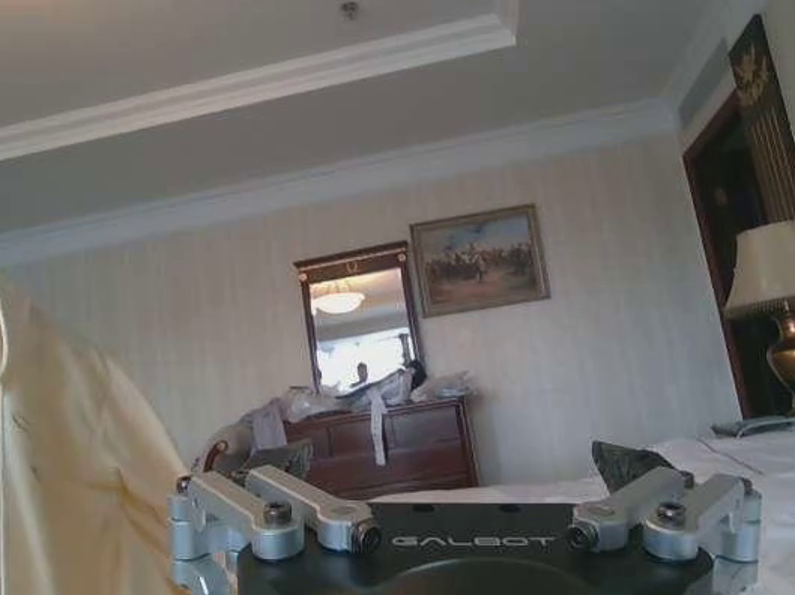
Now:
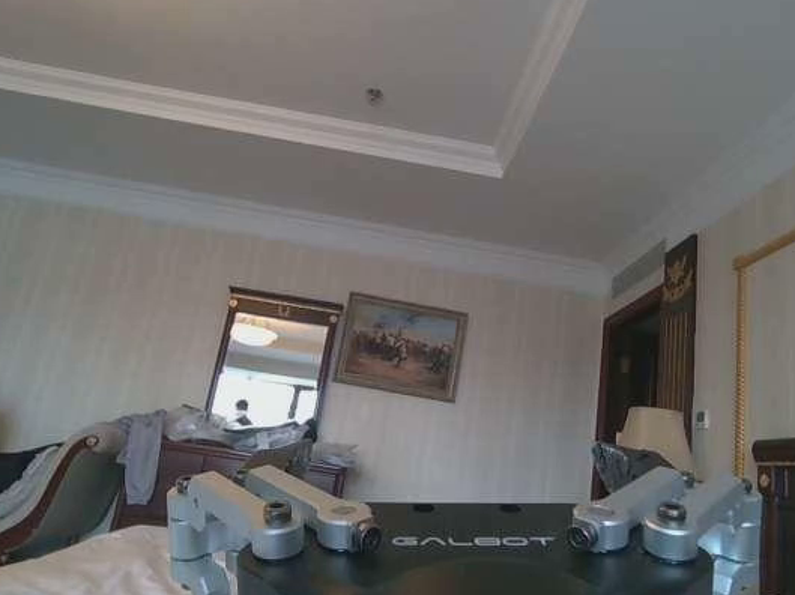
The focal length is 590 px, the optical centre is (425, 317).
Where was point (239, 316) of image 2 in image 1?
[315, 287]
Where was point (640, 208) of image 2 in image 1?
[683, 13]
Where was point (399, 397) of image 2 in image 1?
[493, 311]
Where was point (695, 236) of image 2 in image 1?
[757, 17]
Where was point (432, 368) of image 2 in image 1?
[516, 272]
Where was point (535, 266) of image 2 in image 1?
[589, 128]
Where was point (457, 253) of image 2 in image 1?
[502, 145]
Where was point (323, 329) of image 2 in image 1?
[396, 272]
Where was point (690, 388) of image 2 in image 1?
out of view
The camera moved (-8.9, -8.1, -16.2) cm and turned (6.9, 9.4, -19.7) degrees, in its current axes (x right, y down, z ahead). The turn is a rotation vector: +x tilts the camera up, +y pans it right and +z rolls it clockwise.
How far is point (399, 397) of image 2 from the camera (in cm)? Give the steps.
Match in image 1: (493, 311)
Lens distortion: small
Corrected for the turn = (493, 311) rotated by (-6.9, -9.4, 19.7) degrees = (384, 388)
Parallax in x = 384 - 399 = -15 px
Pixels from centre = 384 - 425 = -41 px
Depth = (focal length * move right - pixels from centre * move ahead) / parallax = (590 * (-8.9) - (-41) * (-16.2)) / (-15) = (-5251 - 664.2) / (-15) = -5915.2 / (-15) = 394.3 cm
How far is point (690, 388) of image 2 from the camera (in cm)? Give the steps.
Match in image 1: out of view, so can't triangulate
Depth by eye ≈ 282.5 cm
